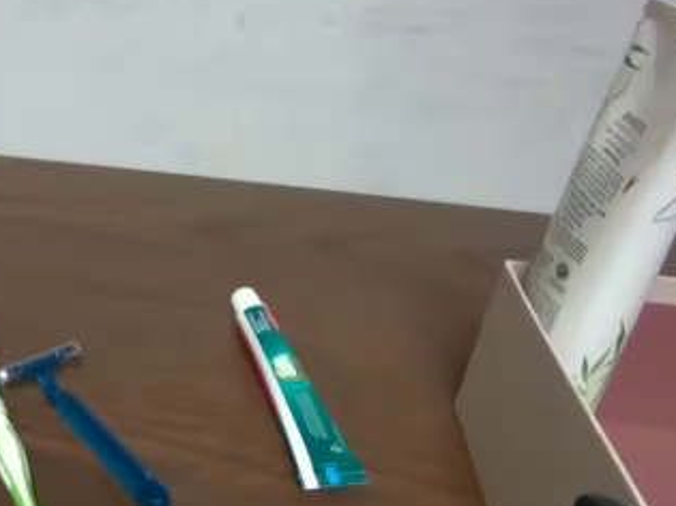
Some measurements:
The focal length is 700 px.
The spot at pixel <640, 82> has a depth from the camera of 292 millimetres.
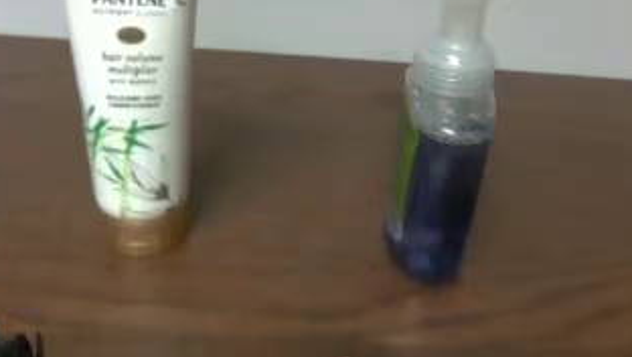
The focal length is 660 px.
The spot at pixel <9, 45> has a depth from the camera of 582 millimetres.
